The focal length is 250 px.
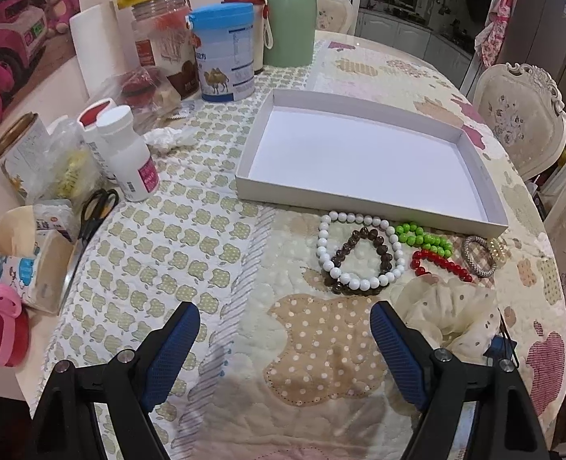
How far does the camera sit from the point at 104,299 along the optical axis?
195 mm

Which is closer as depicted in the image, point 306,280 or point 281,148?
point 306,280

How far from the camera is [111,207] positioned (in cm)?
24.9

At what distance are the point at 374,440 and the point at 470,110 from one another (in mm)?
715

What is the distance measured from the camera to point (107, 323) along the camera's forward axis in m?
0.182

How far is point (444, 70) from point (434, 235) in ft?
9.528

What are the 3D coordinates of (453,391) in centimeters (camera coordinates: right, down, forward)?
(4.9, 4.6, 4.7)

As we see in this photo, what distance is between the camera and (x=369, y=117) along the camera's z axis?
355mm

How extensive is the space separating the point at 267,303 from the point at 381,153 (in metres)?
0.249

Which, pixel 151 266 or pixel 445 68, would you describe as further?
pixel 445 68

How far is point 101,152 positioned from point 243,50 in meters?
0.259

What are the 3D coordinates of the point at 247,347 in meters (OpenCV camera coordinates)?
(-0.029, 0.094, 0.185)

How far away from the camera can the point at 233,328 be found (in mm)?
192

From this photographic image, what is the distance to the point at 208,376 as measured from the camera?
16.9 cm

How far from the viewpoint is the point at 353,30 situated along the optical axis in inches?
50.02

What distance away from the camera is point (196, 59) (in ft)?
1.071

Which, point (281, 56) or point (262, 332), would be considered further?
point (281, 56)
